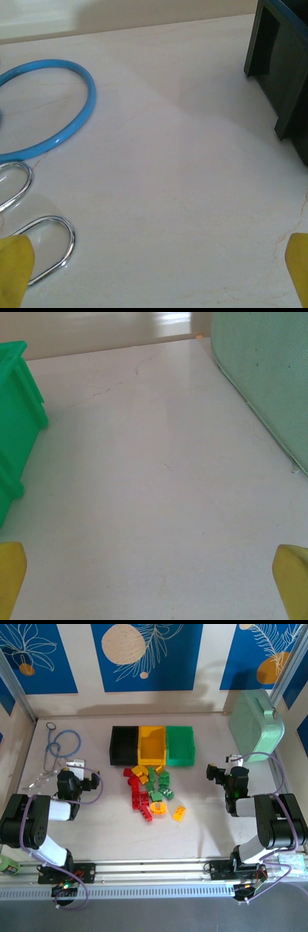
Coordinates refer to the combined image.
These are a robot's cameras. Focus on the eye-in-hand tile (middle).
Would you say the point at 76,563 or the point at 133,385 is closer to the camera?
the point at 76,563

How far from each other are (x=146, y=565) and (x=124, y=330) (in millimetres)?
367

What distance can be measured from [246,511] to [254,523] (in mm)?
11

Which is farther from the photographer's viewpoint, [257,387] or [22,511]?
[257,387]

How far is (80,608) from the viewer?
0.496 feet

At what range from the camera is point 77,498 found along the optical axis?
205 mm

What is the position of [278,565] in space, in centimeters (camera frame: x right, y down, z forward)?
(4.6, 3.7, 9.3)

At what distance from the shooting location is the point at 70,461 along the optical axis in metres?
0.233

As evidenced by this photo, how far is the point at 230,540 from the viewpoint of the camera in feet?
0.566

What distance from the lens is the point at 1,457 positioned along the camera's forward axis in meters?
0.190

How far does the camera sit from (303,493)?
7.56 inches

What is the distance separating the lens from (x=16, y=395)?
0.715ft

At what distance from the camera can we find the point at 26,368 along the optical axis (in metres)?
0.228

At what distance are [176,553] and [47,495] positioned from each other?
11.8 centimetres

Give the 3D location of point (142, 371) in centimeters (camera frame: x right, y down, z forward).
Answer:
(-1.6, -12.3, 33.0)

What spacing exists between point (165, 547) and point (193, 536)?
0.83 inches

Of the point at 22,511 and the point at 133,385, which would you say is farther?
the point at 133,385
